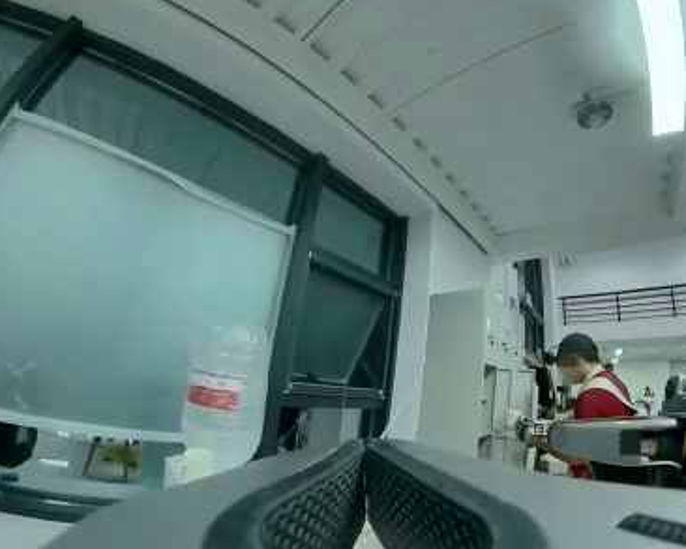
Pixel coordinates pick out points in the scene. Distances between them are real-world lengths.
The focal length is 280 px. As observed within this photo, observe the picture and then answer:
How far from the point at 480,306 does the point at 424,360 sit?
524mm

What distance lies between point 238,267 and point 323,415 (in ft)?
4.511

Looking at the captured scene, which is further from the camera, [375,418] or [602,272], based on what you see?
[602,272]

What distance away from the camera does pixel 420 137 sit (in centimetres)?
194.1

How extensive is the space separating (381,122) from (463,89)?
0.568 meters

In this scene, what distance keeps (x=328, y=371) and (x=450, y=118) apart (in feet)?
6.464

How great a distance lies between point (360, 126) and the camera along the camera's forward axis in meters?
1.708

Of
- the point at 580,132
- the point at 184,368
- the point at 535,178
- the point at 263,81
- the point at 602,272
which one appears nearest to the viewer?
the point at 184,368

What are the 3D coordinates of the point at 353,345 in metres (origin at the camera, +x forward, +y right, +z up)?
(2.078, 0.076, -0.536)

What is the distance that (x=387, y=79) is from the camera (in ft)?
5.117

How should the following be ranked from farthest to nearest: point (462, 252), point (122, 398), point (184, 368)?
point (462, 252), point (184, 368), point (122, 398)

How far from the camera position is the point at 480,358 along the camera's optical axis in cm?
152.4

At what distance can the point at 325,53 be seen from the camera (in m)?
1.457

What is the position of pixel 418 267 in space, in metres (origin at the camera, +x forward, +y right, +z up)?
(2.137, 0.584, 0.064)

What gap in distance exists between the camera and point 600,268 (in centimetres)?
603.2

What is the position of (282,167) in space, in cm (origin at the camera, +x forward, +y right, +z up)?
(184.7, -40.8, 71.9)

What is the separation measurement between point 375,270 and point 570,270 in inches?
295.88

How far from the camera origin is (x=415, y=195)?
2124 mm

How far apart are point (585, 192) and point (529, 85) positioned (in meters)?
1.250

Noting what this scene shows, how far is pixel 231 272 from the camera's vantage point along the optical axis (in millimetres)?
1427

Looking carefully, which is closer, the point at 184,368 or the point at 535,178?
the point at 184,368

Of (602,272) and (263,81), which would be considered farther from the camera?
(602,272)

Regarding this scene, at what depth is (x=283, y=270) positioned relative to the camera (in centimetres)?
162.0
